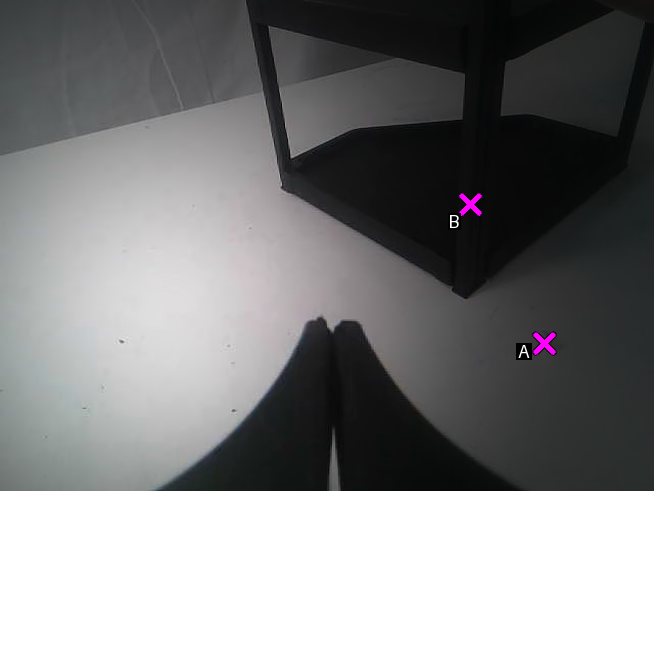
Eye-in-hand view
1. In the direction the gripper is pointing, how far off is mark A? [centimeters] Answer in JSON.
{"result_cm": 15.3}
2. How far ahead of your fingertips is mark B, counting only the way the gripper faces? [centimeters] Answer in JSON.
{"result_cm": 18.0}
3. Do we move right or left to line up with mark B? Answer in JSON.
{"result": "right"}
